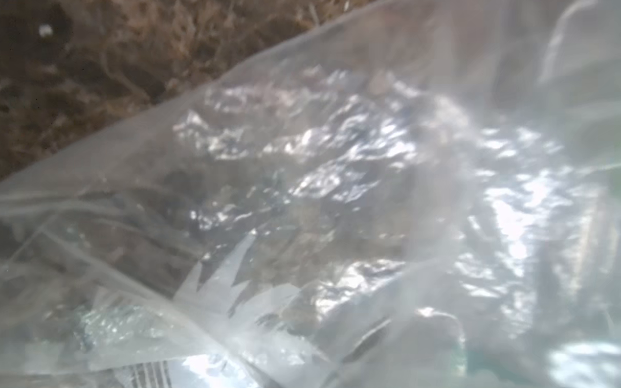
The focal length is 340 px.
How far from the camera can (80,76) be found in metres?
0.09

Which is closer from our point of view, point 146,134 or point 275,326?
point 146,134

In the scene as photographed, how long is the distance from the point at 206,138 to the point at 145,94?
23 mm

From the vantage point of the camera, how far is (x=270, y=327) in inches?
5.03

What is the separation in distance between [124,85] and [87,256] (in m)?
0.05

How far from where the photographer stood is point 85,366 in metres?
0.10

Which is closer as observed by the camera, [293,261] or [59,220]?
[59,220]

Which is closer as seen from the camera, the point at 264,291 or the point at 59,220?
the point at 59,220

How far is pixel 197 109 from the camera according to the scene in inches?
4.25

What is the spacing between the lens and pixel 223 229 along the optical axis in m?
0.12

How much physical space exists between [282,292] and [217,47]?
83mm

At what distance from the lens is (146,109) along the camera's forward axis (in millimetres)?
101

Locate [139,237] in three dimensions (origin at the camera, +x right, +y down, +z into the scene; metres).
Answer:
(-0.055, 0.013, 0.102)

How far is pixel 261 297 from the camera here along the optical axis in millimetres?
125

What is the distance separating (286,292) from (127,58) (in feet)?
0.30

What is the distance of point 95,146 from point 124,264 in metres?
0.04

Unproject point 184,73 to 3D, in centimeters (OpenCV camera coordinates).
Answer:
(-4.0, -3.6, 10.5)

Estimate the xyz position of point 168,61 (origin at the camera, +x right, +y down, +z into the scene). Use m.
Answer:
(-0.044, -0.038, 0.102)

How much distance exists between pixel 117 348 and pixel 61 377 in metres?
0.02

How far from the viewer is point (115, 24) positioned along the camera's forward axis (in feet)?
0.31

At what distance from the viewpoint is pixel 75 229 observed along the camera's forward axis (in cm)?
9.3
